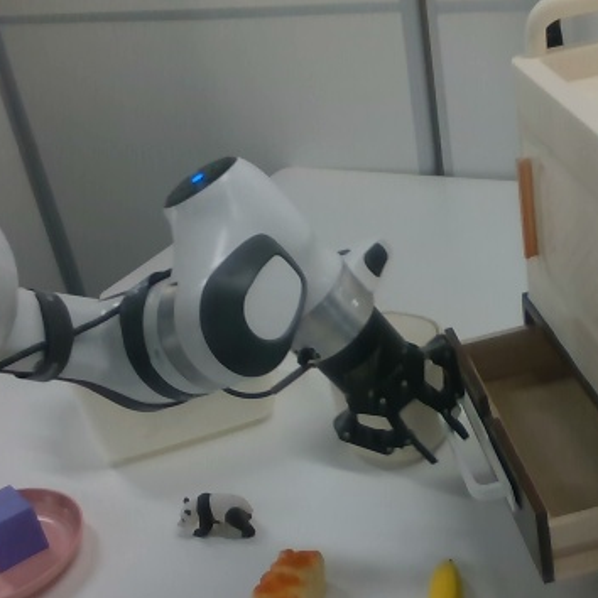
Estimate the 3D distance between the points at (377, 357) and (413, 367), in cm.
5.4
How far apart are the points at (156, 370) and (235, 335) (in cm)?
7.9
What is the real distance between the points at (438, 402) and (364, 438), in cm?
7.6
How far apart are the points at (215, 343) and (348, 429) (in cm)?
23.0
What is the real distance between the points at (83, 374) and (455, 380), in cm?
33.3
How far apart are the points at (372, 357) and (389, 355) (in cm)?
1.8
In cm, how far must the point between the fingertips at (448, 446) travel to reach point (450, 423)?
3.6
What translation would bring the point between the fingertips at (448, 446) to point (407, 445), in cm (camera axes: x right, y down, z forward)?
-3.9, -0.3, -2.9
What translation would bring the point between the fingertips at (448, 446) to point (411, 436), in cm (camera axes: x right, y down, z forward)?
-3.6, -1.1, -3.3
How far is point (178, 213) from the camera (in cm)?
77.1
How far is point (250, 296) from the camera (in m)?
0.74
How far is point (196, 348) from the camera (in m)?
0.74
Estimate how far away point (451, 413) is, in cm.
96.7
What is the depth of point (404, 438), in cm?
96.0
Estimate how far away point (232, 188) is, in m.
0.77
